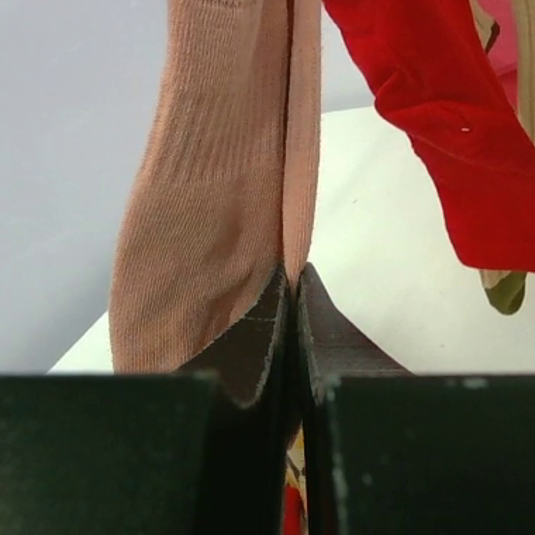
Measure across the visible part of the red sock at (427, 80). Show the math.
Physical span ≈ 4.6 cm
Edge pixels: (376, 102), (484, 56)
Span in the image = √((484 - 376)² + (102 - 56)²) = 117 px
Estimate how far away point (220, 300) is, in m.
0.145
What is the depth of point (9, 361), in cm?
78.3
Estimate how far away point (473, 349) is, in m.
0.397
